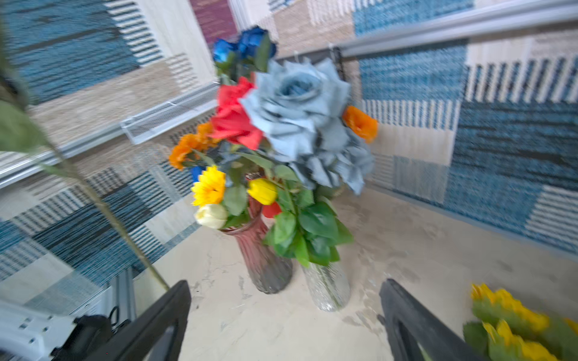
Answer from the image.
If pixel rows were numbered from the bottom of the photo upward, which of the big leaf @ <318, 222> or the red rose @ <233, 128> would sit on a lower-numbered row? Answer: the big leaf
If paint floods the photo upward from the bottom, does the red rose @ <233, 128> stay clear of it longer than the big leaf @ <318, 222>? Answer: yes
